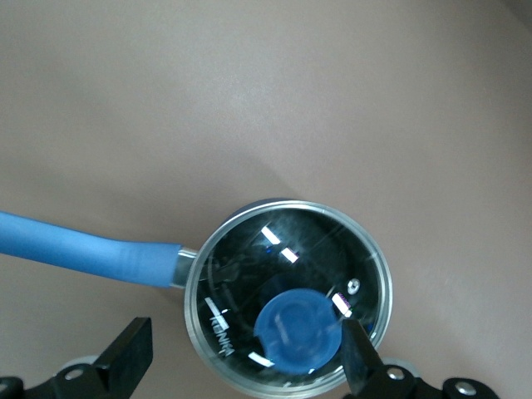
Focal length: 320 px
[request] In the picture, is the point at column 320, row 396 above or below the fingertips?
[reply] below
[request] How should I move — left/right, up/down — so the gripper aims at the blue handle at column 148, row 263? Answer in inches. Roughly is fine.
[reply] left 3 inches, up 0 inches
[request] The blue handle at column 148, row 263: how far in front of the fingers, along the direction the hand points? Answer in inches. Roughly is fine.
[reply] roughly 4 inches
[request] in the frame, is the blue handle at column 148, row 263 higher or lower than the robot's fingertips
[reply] higher
